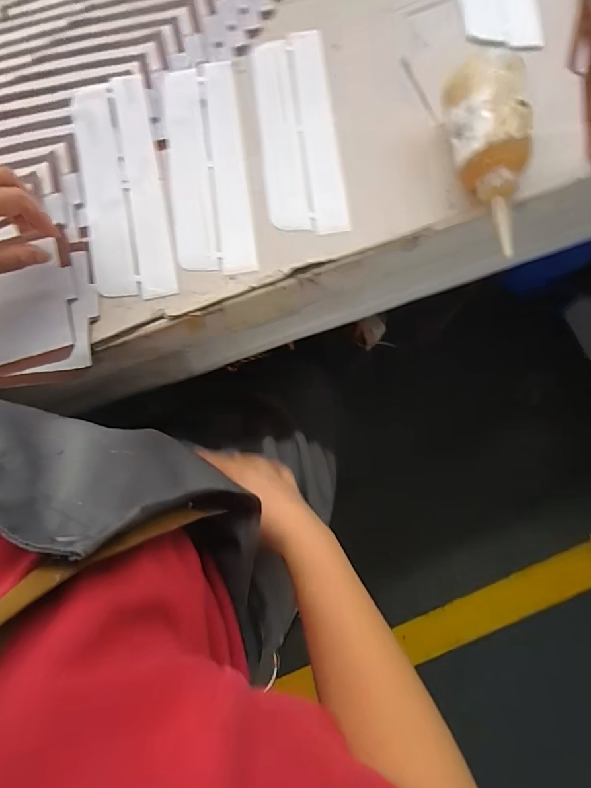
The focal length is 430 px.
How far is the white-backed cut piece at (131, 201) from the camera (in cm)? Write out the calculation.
Opposite edges: (114, 78), (150, 299)
Real size ≈ 20.5 cm
Size in pixels = sqrt((150 - 114)^2 + (299 - 78)^2) = 224 px
Distance from the camera = focal length * real size / size in pixels = 430 * 20.5 / 224 = 39.4 cm
